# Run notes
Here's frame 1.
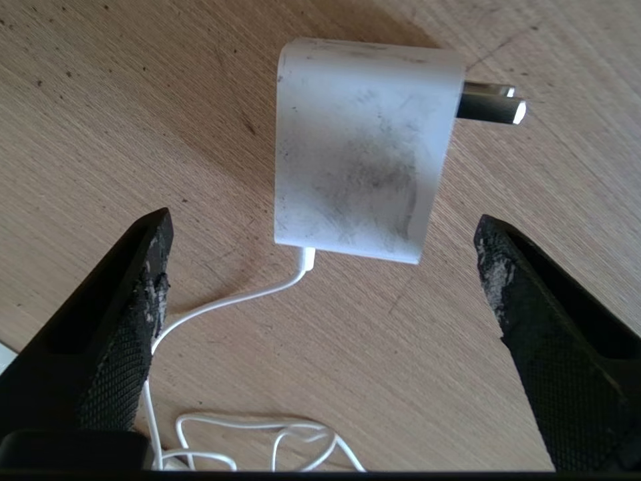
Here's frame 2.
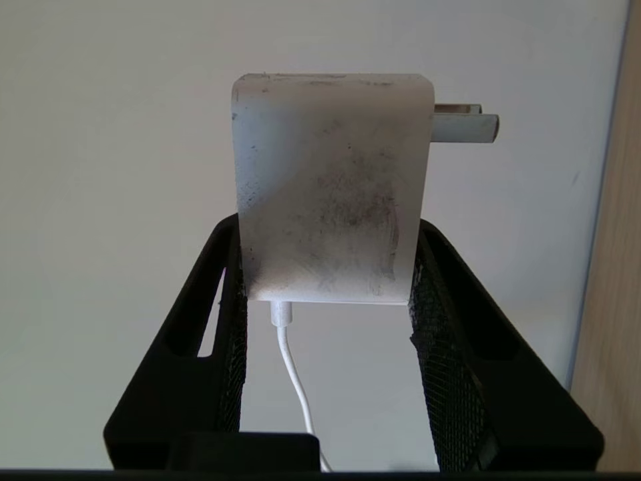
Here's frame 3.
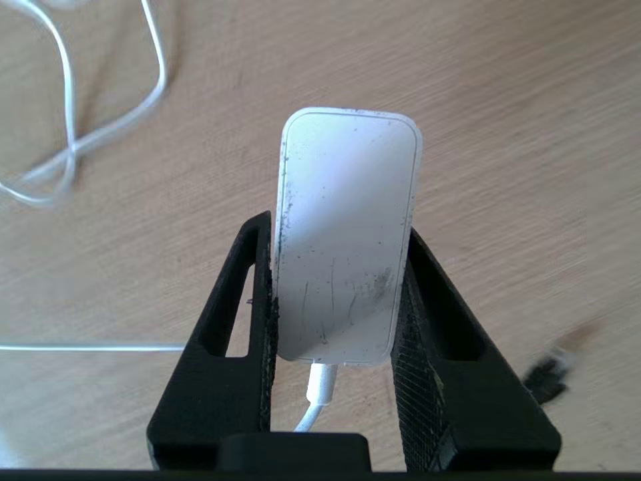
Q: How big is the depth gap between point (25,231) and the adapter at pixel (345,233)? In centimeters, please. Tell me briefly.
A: by 9.6 centimetres
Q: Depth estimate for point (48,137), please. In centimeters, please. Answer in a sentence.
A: That's 18.9 centimetres.
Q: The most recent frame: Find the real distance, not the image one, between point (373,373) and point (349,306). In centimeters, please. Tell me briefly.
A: Just about 12.4 centimetres.
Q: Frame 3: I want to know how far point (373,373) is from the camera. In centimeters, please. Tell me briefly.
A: About 21.6 centimetres.
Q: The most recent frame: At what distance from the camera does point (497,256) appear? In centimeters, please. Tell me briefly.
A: Roughly 20.8 centimetres from the viewpoint.
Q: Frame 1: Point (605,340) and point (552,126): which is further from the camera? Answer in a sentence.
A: Point (552,126) is the farther one.
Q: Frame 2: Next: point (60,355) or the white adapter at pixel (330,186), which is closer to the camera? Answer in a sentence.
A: The white adapter at pixel (330,186) is closest.
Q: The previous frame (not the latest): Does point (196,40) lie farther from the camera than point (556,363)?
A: no
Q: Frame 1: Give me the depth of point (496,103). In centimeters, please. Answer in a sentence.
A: It's roughly 12.6 centimetres from the lens.
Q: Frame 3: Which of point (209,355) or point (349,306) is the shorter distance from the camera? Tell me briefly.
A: Point (209,355), by the look of it.
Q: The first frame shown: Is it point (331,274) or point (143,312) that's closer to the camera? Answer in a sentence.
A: Point (143,312) is the nearer one.
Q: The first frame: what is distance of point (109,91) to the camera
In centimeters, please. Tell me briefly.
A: 14.1 centimetres.
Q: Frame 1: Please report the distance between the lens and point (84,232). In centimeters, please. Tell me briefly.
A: Roughly 17.8 centimetres.
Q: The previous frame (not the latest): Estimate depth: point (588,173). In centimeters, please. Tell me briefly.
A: About 48.9 centimetres from the camera.
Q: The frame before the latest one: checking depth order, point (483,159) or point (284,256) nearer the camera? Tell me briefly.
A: point (284,256)
